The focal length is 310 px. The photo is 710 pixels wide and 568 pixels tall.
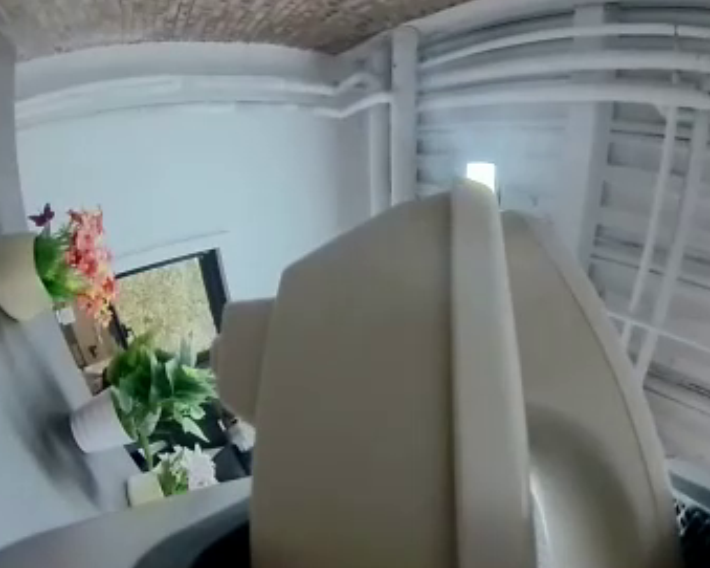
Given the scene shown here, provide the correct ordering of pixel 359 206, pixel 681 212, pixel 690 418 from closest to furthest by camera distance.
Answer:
1. pixel 681 212
2. pixel 690 418
3. pixel 359 206

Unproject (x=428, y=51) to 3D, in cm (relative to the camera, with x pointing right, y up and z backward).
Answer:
(40.5, 170.1, -204.6)

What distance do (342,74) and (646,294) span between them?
9.280 feet

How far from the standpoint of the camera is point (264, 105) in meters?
2.085

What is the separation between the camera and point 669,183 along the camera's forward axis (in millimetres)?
1113

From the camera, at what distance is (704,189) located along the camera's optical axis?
0.956 meters

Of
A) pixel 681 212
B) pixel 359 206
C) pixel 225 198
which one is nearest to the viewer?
pixel 681 212

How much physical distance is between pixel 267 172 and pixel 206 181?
1.412 ft

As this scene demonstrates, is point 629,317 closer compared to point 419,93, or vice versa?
point 629,317

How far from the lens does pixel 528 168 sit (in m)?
1.878

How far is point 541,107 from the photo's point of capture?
1.706 metres

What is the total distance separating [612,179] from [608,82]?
632 mm

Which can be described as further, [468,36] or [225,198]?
[225,198]

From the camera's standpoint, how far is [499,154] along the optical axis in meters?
2.061

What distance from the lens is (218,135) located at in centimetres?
215.7

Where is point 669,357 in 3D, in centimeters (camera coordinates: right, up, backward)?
(190.6, -42.8, -127.7)

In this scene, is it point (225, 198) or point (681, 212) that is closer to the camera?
point (681, 212)

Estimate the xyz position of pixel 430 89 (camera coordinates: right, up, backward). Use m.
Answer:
(0.425, 1.336, -1.985)

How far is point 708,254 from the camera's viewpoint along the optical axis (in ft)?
3.236

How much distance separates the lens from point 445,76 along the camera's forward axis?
5.896 ft

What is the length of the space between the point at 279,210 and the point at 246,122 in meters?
0.675

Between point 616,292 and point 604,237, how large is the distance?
36.3 centimetres

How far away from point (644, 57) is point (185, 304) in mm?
3163
